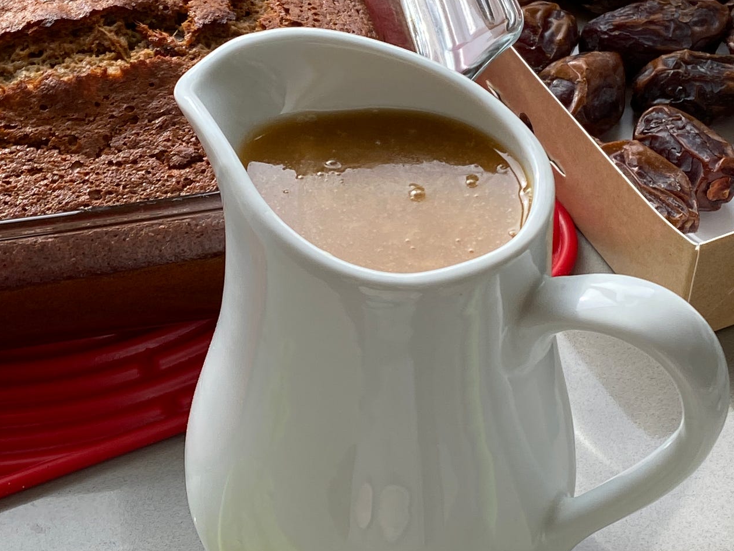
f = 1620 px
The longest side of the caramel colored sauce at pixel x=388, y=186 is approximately 6.6 cm.
